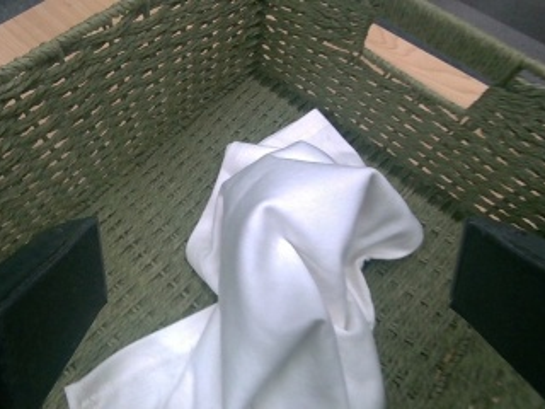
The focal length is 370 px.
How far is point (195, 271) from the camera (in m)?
0.243
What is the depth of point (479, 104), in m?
0.217
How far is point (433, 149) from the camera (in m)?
0.258
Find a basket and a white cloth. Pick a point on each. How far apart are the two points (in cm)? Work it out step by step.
Basket: pixel (91, 132), depth ~ 22.4 cm
White cloth: pixel (307, 215), depth ~ 17.2 cm
Offset across the image ~ 13.2 cm
Depth offset = 22.4 - 17.2 = 5.2 cm
Total distance = sqrt(offset across the image**2 + depth offset**2) = sqrt(13.2**2 + 5.2**2) = 14.2 cm
